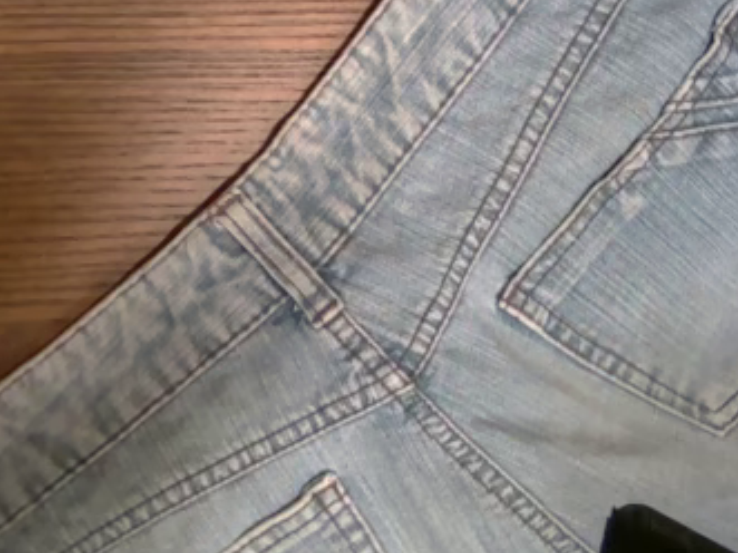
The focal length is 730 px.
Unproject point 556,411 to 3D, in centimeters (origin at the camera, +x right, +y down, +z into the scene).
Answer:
(7.1, 5.3, 29.6)

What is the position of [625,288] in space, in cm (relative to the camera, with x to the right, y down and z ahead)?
(9.7, 0.5, 29.7)

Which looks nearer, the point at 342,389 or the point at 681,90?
the point at 342,389

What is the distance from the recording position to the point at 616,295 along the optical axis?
29.7cm

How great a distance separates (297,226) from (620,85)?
0.133 metres

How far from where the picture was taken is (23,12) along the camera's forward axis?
221 millimetres

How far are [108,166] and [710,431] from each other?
0.260 m

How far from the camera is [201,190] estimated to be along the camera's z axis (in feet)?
0.804

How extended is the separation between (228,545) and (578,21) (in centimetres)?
23.2

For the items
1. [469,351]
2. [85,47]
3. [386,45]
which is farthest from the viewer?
[469,351]

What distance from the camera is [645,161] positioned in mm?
292

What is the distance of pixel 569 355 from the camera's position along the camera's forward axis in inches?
11.59

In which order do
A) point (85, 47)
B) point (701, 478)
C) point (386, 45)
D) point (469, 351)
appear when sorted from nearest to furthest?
point (85, 47)
point (386, 45)
point (469, 351)
point (701, 478)

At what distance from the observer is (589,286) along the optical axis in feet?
0.961

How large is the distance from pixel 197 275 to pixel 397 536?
5.04 inches

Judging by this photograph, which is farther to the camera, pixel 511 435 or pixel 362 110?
pixel 511 435

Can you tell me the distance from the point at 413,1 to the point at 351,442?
0.528 ft

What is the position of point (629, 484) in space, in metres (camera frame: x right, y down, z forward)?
(0.104, 0.084, 0.310)

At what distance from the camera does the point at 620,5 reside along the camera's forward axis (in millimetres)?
281

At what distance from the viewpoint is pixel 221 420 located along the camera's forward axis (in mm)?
258

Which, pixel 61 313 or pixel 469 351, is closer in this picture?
pixel 61 313

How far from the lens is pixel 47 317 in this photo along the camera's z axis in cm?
23.5

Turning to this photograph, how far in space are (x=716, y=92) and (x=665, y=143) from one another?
0.028 metres
